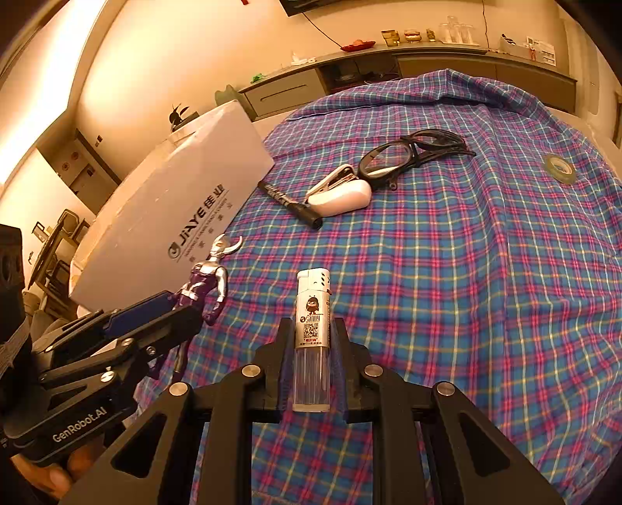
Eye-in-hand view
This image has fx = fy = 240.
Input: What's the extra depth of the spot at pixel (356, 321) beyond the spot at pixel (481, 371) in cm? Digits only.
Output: 6.4
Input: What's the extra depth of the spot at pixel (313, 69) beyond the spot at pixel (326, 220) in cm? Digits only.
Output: 93.2
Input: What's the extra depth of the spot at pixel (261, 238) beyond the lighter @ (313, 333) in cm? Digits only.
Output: 14.9
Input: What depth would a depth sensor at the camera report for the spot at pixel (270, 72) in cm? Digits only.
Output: 145.1
